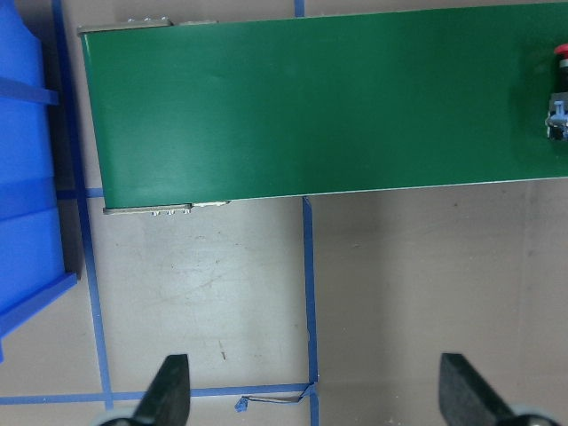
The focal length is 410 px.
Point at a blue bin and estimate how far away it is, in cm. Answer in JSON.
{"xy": [34, 279], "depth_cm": 38.1}
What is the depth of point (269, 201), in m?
0.437
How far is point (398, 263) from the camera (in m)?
0.451
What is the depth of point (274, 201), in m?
0.437
